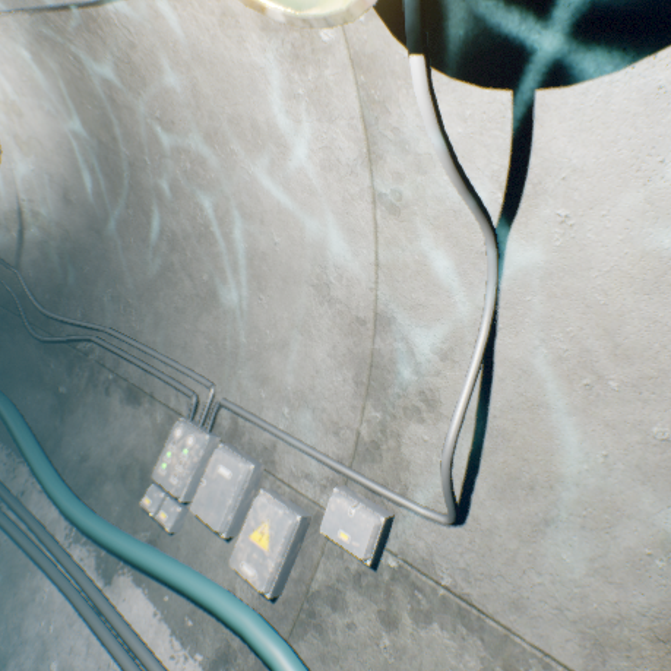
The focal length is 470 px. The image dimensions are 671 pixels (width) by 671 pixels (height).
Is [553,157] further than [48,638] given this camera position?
No

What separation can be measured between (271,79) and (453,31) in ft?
2.82

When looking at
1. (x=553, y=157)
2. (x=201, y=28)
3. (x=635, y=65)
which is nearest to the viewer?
(x=635, y=65)

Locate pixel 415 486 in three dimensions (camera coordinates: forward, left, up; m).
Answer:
(2.17, -0.37, -0.67)

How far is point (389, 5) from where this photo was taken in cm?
136

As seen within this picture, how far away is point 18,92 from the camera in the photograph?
3296mm

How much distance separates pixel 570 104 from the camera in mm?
1245

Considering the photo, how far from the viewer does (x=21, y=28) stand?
8.95 ft

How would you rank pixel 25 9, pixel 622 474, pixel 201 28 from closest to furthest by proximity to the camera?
pixel 622 474, pixel 201 28, pixel 25 9

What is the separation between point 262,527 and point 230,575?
0.42m

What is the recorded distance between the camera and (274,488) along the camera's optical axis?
2656 millimetres

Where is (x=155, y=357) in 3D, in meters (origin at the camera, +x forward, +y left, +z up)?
(3.31, 1.23, -0.13)

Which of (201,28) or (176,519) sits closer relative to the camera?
(201,28)

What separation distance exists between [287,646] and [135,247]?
2.64 m

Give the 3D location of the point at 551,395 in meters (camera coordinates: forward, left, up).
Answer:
(1.74, -0.81, -0.22)

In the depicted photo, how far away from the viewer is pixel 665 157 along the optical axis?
119 centimetres

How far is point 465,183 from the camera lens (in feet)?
4.21

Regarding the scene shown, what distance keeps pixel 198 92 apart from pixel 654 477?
249 centimetres

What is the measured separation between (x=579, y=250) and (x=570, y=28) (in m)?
0.65

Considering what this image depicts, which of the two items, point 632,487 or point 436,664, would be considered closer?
point 632,487

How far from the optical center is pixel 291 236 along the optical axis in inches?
92.8

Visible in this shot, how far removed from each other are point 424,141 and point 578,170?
1.74 ft

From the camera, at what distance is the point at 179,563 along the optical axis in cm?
270
